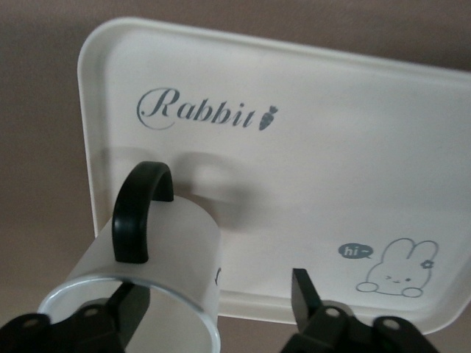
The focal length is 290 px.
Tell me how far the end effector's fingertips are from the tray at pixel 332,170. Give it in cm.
10.6 cm
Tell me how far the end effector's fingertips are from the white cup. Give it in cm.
4.1 cm
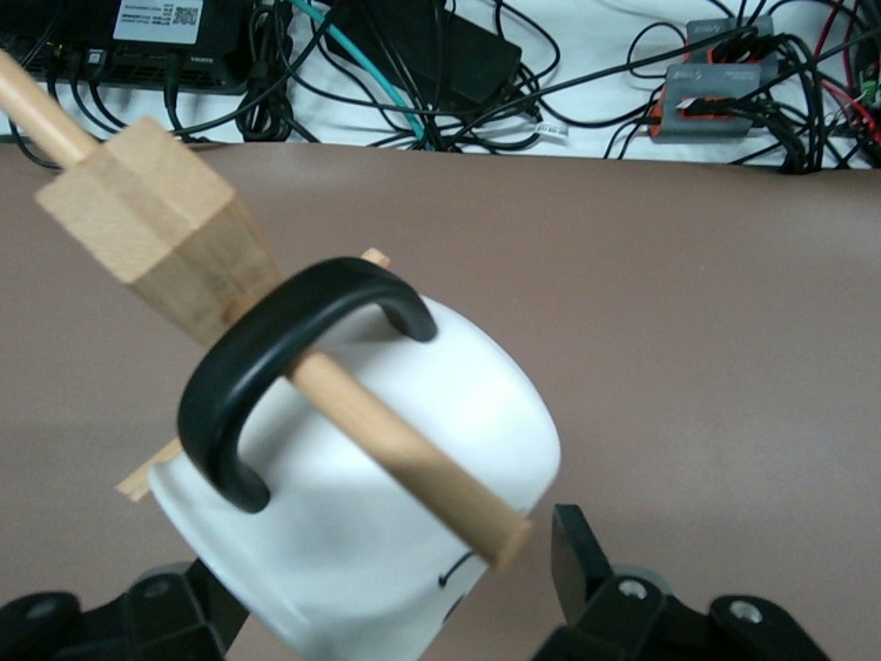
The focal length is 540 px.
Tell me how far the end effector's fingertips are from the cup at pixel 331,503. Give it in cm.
5.1 cm
